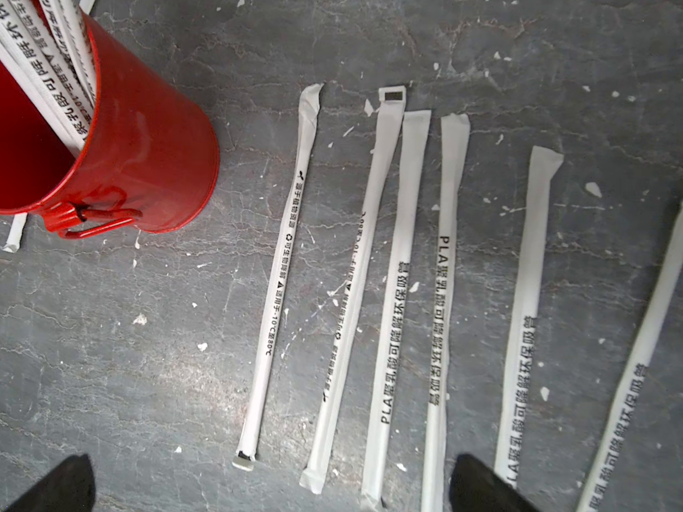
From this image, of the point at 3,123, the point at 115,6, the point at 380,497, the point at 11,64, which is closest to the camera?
the point at 11,64

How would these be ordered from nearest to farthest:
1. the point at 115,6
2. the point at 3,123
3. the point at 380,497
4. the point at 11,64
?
the point at 11,64 < the point at 3,123 < the point at 380,497 < the point at 115,6

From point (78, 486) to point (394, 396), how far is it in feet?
0.596

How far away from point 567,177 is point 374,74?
0.120 meters

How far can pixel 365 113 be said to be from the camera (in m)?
0.235

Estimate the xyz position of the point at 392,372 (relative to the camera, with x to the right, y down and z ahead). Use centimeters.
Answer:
(2.8, 6.5, 23.0)

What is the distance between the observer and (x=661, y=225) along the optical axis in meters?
0.222

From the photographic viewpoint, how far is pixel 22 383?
257 mm

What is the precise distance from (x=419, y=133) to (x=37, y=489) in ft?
0.737

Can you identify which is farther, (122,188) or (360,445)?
(360,445)

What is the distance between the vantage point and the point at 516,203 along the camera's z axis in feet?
0.745

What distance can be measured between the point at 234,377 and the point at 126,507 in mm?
130

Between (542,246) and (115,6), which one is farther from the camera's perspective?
(115,6)

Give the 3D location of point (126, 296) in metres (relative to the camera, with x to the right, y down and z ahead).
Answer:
(-0.158, 0.028, 0.249)

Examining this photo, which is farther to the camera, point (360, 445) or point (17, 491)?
point (17, 491)

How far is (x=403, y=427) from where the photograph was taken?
9.09 inches

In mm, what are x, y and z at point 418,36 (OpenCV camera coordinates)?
(42, -121, 233)

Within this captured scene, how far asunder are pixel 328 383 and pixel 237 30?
22.4 cm

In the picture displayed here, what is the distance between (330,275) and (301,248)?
2.4 cm

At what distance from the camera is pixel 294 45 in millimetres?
239

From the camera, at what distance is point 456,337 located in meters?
0.229

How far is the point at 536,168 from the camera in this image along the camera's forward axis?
0.225 metres

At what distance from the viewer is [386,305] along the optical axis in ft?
0.755
